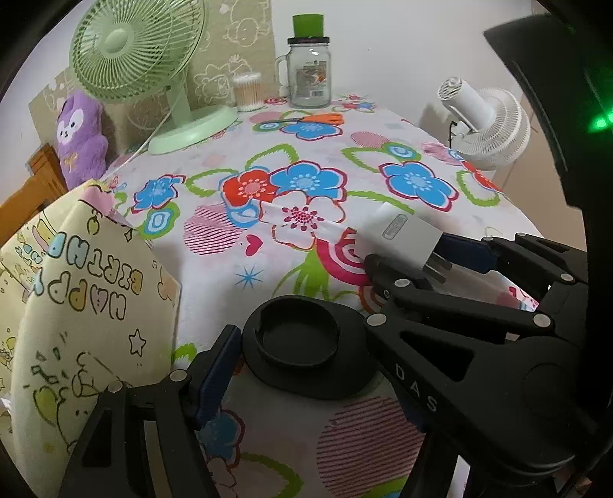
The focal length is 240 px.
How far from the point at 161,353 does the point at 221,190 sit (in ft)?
0.526

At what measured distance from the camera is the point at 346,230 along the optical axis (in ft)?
0.559

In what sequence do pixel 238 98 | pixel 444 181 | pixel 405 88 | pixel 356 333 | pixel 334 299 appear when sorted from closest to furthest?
pixel 356 333 → pixel 334 299 → pixel 444 181 → pixel 238 98 → pixel 405 88

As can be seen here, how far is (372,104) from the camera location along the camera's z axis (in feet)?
1.223

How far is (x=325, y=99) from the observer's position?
13.33 inches

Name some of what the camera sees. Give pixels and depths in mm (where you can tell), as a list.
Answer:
- purple plush (79, 138)
- cotton swab tub (248, 92): 339 mm
- glass jar (310, 77)
- yellow birthday gift bag (84, 291)
- green fan (138, 50)
- white fan (487, 123): 403 mm

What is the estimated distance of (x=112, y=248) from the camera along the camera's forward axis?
0.252ft

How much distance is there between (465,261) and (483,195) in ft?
0.475

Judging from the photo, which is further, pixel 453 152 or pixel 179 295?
pixel 453 152

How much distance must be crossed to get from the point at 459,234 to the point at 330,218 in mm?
110

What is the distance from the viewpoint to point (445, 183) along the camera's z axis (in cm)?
20.8

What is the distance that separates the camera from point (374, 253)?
0.139 m

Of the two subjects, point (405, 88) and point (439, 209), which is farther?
point (405, 88)

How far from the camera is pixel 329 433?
0.314 feet

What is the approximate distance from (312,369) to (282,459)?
52 mm

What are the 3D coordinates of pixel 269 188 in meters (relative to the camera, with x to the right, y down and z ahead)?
(-0.036, -0.072, 0.204)

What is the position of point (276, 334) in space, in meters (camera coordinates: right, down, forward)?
(-0.016, 0.033, 0.114)

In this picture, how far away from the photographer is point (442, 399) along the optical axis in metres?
0.044
